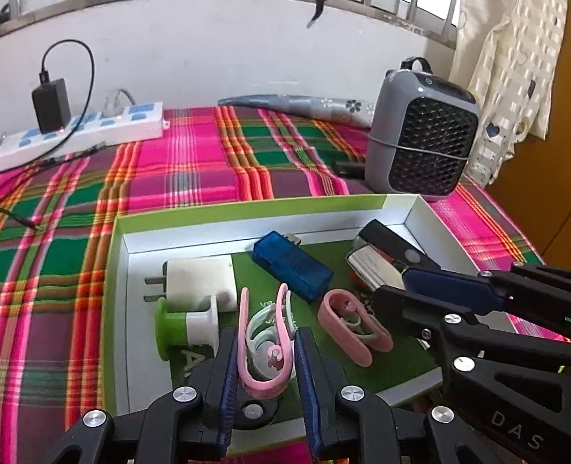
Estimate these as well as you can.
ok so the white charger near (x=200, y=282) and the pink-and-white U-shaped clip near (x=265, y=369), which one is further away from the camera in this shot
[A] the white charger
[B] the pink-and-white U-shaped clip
A
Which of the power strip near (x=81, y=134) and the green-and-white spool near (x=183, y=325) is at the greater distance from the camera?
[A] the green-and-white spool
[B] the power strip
B
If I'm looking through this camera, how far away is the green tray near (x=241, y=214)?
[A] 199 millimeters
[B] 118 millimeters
A
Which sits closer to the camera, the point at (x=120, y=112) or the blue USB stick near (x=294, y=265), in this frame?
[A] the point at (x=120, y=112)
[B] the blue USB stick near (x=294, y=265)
B
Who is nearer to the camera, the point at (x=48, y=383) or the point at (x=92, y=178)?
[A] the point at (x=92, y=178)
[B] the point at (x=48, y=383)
B
